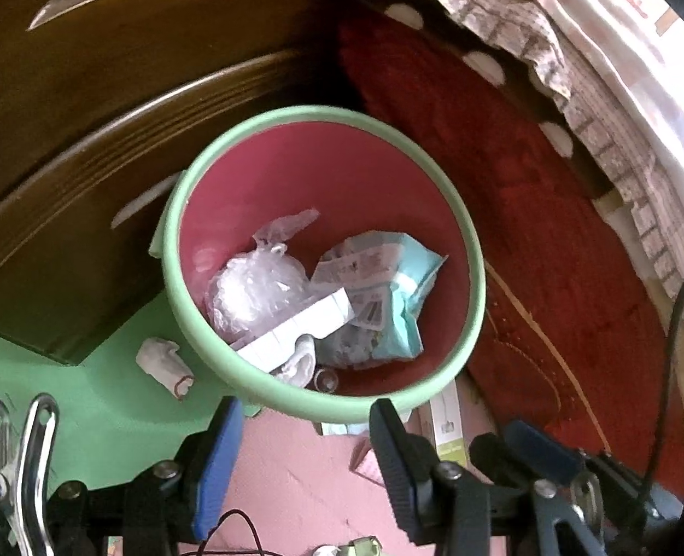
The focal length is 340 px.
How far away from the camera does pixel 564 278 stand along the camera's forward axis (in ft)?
0.901

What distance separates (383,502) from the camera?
15.15 inches

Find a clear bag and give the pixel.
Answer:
(252, 284)

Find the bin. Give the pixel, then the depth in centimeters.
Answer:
(474,295), 24.9 centimeters

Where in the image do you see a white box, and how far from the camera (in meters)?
[296, 328], 0.277 meters

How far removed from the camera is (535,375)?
0.368m

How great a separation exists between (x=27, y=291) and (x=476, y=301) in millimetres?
359

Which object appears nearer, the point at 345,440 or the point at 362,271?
the point at 362,271

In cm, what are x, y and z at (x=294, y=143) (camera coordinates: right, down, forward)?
(-4.0, -12.1, 28.2)

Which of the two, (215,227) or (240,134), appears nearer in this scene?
(240,134)

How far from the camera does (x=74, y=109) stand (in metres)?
0.128

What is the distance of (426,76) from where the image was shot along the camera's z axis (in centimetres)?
24.2

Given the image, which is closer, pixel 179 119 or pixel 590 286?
pixel 179 119

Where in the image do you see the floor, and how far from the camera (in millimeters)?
(307, 487), 365 millimeters

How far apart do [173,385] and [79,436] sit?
163mm

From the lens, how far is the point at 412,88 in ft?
0.847

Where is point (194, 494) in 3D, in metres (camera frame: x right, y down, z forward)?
(-0.034, 0.051, 0.062)

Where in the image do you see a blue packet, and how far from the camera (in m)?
[389, 295], 0.275 m

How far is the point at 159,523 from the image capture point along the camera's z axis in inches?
1.92

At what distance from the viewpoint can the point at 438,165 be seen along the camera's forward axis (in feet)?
0.969

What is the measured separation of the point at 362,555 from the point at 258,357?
332 millimetres

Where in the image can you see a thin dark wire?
[231, 552]

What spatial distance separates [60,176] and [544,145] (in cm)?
34.9
